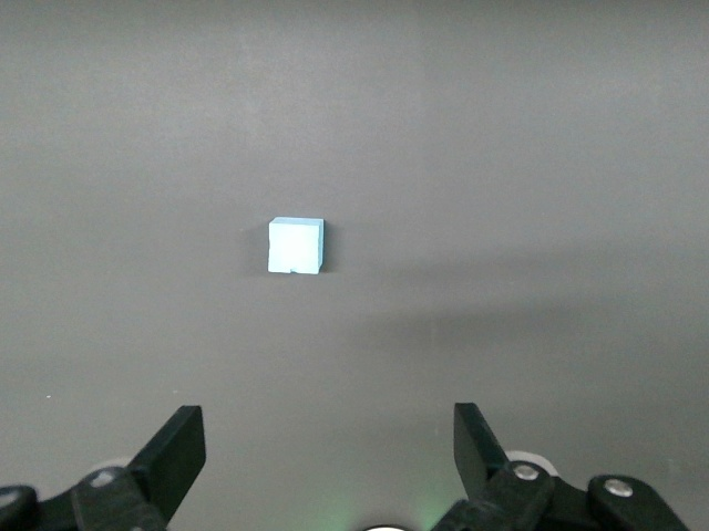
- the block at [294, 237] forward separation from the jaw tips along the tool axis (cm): 35.7
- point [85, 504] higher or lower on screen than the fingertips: lower
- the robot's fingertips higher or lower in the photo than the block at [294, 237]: lower
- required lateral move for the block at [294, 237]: left
